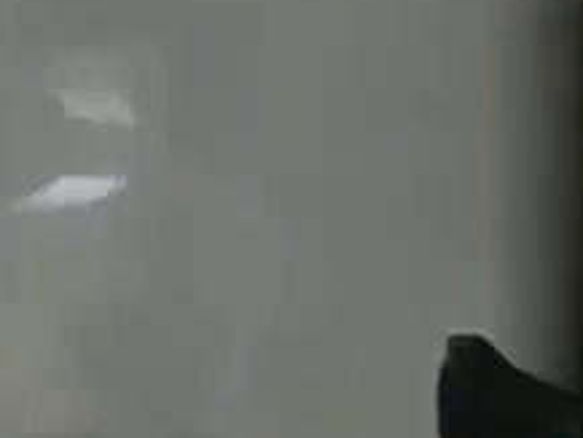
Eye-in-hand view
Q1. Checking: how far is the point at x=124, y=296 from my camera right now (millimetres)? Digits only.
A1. 228

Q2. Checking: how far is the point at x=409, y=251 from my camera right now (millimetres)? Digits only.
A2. 251

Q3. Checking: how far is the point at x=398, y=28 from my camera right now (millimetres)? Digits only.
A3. 270

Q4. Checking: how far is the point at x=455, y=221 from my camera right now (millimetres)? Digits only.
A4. 257

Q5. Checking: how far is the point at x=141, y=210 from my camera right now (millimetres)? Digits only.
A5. 236

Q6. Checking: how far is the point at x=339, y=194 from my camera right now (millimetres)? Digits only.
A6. 251

